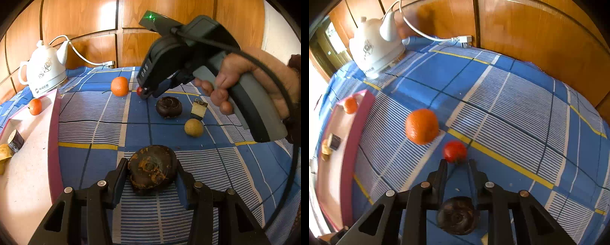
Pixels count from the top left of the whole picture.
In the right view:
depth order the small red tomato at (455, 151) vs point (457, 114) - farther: point (457, 114)
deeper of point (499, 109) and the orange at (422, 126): point (499, 109)
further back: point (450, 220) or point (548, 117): point (548, 117)
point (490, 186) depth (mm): 74
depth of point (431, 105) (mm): 163
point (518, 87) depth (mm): 162
